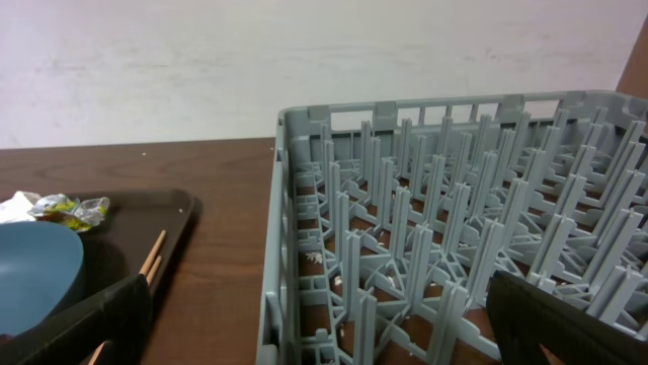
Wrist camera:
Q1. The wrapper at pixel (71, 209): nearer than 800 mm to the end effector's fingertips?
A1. yes

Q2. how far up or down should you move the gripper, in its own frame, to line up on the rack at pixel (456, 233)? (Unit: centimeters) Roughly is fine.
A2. down 10 cm

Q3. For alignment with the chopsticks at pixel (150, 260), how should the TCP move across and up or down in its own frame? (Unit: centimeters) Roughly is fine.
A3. left 18 cm; down 14 cm

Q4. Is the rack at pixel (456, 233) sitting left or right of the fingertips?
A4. right

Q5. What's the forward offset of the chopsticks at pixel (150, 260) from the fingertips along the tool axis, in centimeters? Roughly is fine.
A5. 20 cm

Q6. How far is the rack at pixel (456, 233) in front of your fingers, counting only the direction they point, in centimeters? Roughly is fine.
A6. 18 cm

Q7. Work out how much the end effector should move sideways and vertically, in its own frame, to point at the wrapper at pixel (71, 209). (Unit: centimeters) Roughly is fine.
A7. left 27 cm; down 10 cm

